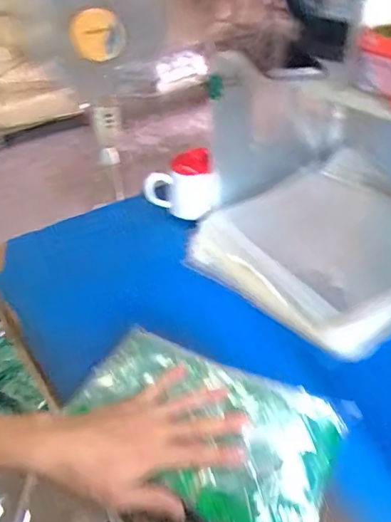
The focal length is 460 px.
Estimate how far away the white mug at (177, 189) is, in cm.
79.9
